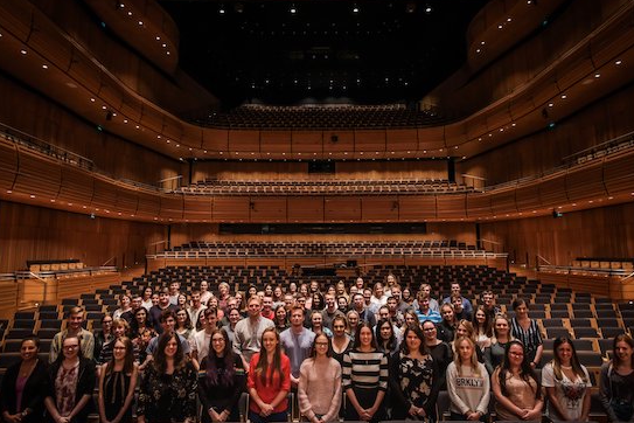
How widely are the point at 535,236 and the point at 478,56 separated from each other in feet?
27.8

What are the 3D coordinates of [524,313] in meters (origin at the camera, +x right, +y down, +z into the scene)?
(2.29, 1.13, 4.28)

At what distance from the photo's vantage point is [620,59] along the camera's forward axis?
33.9 feet

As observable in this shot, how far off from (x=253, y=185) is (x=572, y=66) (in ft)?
46.8

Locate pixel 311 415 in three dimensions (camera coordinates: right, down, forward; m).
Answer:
(-0.04, 1.60, 3.06)

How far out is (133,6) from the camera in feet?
49.1

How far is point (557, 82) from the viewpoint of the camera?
12520mm

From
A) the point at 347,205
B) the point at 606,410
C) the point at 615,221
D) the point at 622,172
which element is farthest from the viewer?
the point at 347,205

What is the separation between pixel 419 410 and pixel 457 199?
640 inches

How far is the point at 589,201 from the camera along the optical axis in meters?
11.8

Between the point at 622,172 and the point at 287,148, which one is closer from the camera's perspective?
the point at 622,172

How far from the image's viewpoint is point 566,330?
239 inches

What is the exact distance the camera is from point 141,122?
52.0 ft

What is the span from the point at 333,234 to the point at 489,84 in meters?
10.2

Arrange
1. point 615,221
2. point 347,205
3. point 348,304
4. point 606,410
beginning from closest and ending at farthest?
point 606,410 < point 348,304 < point 615,221 < point 347,205

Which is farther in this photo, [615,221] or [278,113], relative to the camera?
[278,113]

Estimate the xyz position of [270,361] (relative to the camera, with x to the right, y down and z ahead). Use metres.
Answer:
(-0.38, 1.24, 3.23)

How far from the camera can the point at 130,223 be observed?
17.6m

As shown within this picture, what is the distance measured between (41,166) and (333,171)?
13.5m

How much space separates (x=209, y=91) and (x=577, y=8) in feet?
59.3

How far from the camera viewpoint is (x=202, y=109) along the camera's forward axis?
72.3 feet

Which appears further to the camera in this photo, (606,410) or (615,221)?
(615,221)

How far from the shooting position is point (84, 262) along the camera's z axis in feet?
49.4
